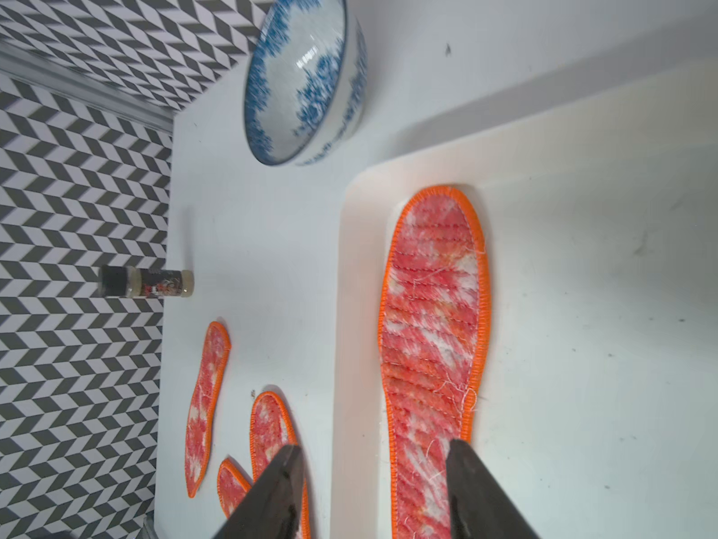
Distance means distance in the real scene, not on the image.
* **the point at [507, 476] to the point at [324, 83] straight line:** 280 millimeters
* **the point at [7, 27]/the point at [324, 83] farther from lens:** the point at [7, 27]
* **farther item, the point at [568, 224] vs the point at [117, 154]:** the point at [117, 154]
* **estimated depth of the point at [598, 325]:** 135 millimeters
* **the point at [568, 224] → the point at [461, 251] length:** 49 millimeters
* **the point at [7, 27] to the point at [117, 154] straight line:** 168 millimeters
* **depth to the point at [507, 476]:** 155 millimeters
